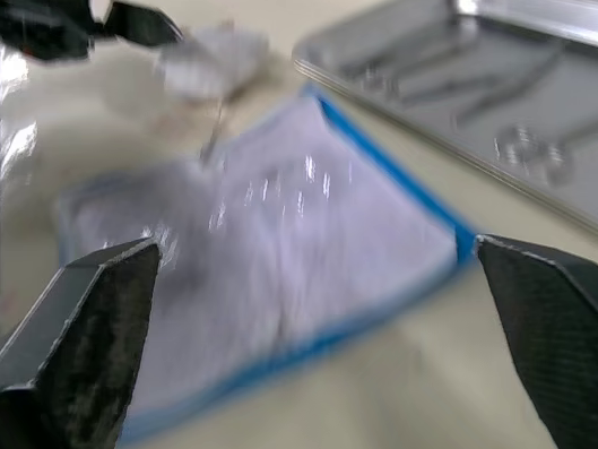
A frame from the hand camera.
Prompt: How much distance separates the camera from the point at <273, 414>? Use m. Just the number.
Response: 0.16

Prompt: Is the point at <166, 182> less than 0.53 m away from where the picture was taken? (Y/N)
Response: Y

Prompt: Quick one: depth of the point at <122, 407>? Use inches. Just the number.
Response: 3

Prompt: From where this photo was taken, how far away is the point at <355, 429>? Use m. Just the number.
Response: 0.15

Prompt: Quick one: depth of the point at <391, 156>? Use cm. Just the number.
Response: 25

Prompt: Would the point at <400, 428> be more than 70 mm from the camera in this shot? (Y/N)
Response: Y

